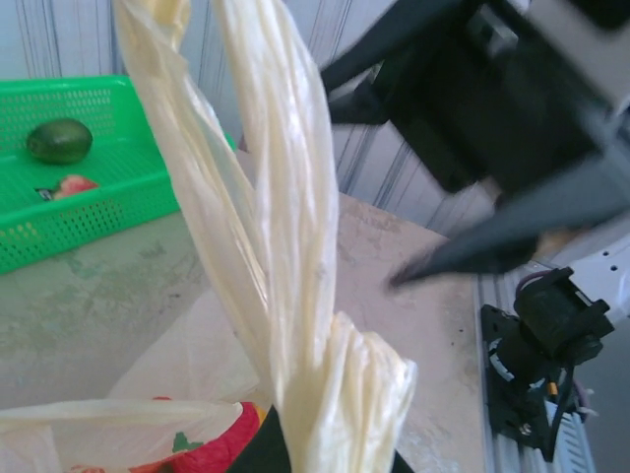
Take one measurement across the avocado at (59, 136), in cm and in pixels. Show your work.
Real span ≈ 5.9 cm
Opposite edges: (59, 119), (59, 164)
Apparent span = 164 - 119 = 45 px
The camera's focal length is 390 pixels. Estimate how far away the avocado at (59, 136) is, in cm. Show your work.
Depth = focal length × real span / apparent span = 390 × 5.9 / 45 = 51.1 cm
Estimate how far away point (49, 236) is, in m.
0.394
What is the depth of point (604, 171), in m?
0.124
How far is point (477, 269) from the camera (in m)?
0.125
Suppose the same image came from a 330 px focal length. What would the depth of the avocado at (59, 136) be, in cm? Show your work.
Depth = focal length × real span / apparent span = 330 × 5.9 / 45 = 43.3 cm
